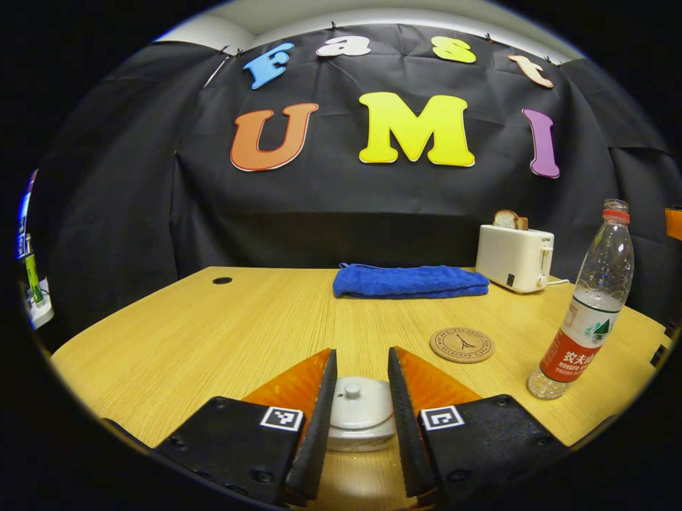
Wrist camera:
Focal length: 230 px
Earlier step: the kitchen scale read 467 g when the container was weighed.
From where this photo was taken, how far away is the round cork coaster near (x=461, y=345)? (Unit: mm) Approximately 239 mm.
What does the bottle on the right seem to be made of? It seems to be made of clear plastic.
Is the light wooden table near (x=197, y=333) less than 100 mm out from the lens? no
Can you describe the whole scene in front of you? I'm facing a light wooden table with a white toaster holding bread, a blue towel, a round coaster, a bottle with a red and white label, and a white lidded container between my fingers. Behind the table hangs a black cloth with colourful letters spelling 'Fast UMI'.
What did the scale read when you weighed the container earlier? It read 467 g.
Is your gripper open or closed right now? It's open.
